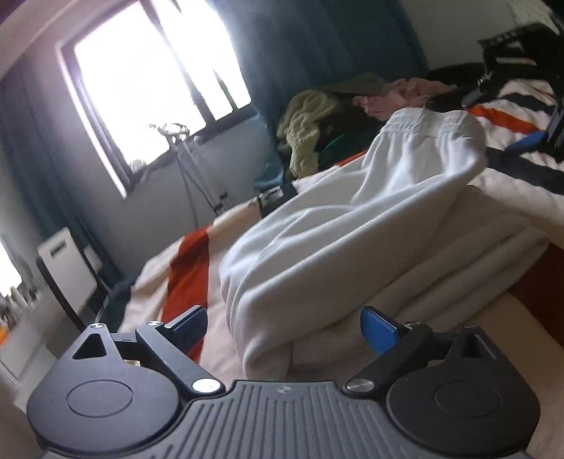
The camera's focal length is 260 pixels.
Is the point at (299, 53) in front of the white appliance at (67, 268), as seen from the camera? No
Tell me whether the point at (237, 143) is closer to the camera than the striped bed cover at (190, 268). No
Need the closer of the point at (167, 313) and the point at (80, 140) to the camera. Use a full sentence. Of the point at (167, 313) and the point at (80, 140), the one in front from the camera's view is the point at (167, 313).
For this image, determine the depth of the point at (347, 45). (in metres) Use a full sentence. The point at (347, 45) sits 1.31 metres from the camera.
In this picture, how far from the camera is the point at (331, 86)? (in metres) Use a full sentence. From the lens, the point at (331, 86) is about 1.35 metres away.
